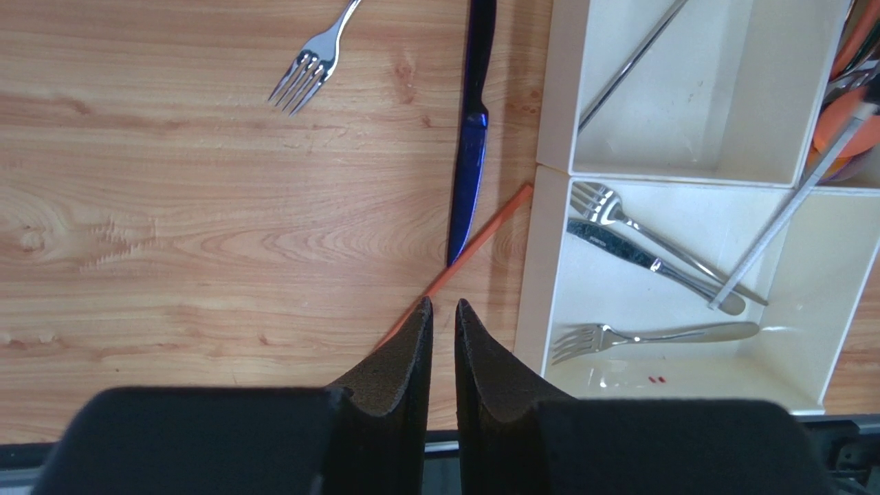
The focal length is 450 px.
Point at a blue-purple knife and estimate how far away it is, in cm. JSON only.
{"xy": [470, 155], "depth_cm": 32.1}
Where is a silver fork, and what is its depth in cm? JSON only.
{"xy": [310, 64], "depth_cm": 29.3}
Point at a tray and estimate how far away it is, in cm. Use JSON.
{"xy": [529, 278], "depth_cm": 33.8}
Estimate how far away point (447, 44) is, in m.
0.300
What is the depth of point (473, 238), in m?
0.343
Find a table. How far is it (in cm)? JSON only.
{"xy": [155, 205], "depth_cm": 31.0}
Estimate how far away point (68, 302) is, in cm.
32.3
